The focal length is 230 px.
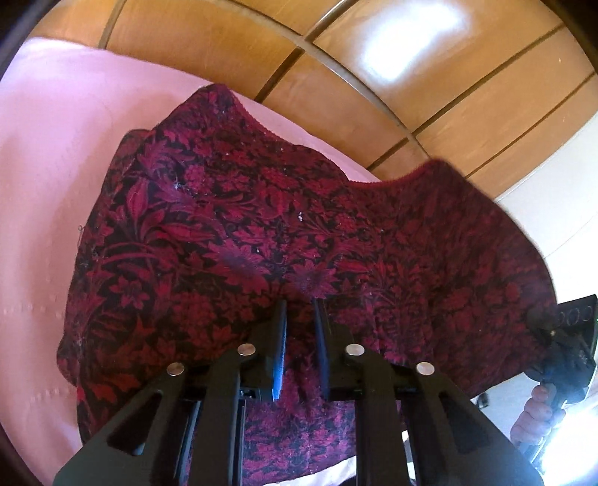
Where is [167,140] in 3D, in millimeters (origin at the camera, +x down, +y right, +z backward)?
(-58, -70, -97)

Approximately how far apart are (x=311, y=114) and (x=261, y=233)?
0.470 meters

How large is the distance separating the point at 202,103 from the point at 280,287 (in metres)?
0.140

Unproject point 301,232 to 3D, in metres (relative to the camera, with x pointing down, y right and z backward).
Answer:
(-0.011, 0.002, -0.150)

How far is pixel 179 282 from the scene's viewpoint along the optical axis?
3.46 inches

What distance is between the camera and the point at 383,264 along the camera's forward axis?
18.5 centimetres

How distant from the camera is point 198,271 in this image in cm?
9.7

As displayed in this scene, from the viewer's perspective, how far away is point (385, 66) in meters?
0.367

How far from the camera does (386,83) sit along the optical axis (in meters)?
0.408

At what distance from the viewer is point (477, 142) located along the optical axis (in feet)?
1.800

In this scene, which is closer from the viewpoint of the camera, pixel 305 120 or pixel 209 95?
pixel 209 95

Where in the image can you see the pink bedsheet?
(41, 168)

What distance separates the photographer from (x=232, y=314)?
0.326 ft

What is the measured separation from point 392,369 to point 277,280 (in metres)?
0.076

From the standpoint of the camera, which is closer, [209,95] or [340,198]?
[209,95]

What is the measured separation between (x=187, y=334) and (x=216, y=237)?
49 millimetres

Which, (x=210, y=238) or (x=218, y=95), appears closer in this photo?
(x=210, y=238)

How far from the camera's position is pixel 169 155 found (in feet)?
0.324
